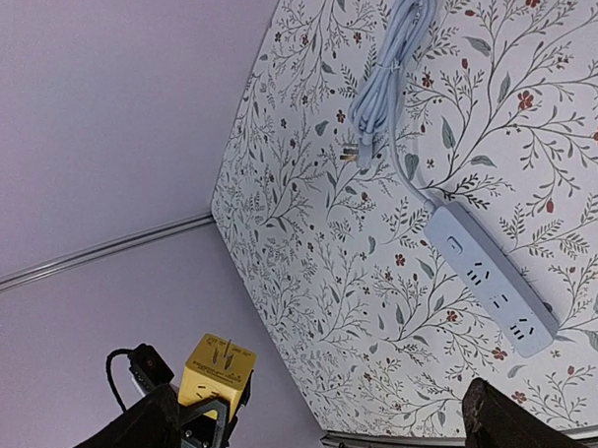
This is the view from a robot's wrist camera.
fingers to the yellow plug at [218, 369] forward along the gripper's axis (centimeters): 15
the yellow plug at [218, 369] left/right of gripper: left
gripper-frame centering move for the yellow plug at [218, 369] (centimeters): 9 left and 15 down
